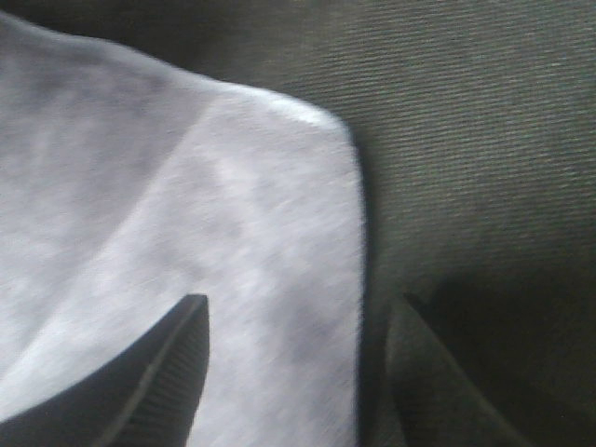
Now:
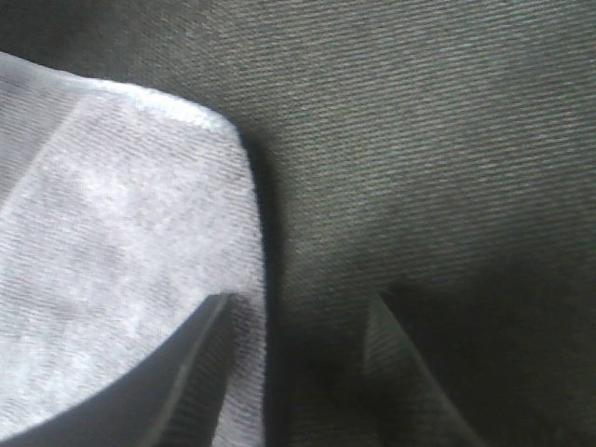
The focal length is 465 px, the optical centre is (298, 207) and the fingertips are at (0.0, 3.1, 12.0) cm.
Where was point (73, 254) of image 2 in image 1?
[206, 227]
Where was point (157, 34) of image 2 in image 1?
[278, 46]
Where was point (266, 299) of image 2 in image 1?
[363, 277]
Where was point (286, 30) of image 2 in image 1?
[389, 45]
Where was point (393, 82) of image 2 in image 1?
[484, 95]
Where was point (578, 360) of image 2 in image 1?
out of view
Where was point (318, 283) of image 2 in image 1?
[408, 268]
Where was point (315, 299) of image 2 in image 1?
[403, 281]
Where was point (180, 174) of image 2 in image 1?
[297, 167]
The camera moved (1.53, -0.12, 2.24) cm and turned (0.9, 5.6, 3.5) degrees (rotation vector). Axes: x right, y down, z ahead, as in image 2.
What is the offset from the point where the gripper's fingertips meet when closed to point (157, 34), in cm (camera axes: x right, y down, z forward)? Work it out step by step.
Match in image 1: (278, 46)
Lens distortion: small
Corrected for the turn = (278, 46) rotated by (-0.9, -5.6, -3.5) degrees = (223, 55)
Parallax in x = 223 - 157 = 66 px
Pixels from centre = 223 - 298 = -75 px
Depth = (focal length * move right - pixels from centre * move ahead) / parallax = (465 * 1.53 - (-75) * 2.24) / 66 = (711.45 - (-168)) / 66 = 879.45 / 66 = 13.3 cm
Right of the camera = (x - centre x) * depth / focal length = (157 - 298) * 13.3 / 465 = -4.0 cm
Down from the camera = (y - centre y) * depth / focal length = (34 - 207) * 13.3 / 465 = -4.9 cm
Offset = (right, down, depth) - fingertips = (-4.0, -4.9, 13.3) - (0.0, 3.1, 12.0) = (-4.0, -8.0, 1.3) cm
Between the fingers? no
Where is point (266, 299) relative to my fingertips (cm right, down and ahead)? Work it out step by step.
Match in image 1: (363, 277)
Lens distortion: small
Corrected for the turn = (363, 277) rotated by (-0.9, -5.6, -3.5) degrees = (322, 281)
Parallax in x = 322 - 266 = 56 px
Pixels from centre = 322 - 298 = 24 px
Depth = (focal length * move right - pixels from centre * move ahead) / parallax = (465 * 1.53 - 24 * 2.24) / 56 = (711.45 - 53.76) / 56 = 657.69 / 56 = 11.7 cm
Right of the camera = (x - centre x) * depth / focal length = (266 - 298) * 11.7 / 465 = -0.8 cm
Down from the camera = (y - centre y) * depth / focal length = (299 - 207) * 11.7 / 465 = 2.3 cm
Offset = (right, down, depth) - fingertips = (-0.8, 2.3, 11.7) - (0.0, 3.1, 12.0) = (-0.8, -0.8, -0.3) cm
Between the fingers? yes
